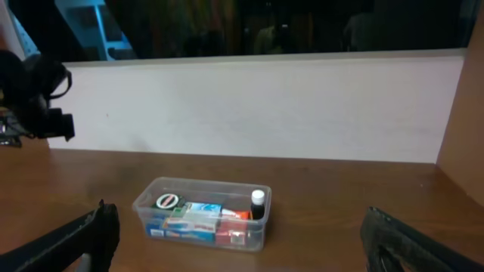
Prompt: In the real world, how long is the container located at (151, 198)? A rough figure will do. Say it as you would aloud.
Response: thirty-one centimetres

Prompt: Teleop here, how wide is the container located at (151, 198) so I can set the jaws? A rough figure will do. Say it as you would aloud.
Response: sixteen centimetres

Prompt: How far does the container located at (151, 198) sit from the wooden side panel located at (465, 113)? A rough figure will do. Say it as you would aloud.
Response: ninety-two centimetres

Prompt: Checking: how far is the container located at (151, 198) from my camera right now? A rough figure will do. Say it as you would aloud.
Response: sixty-five centimetres

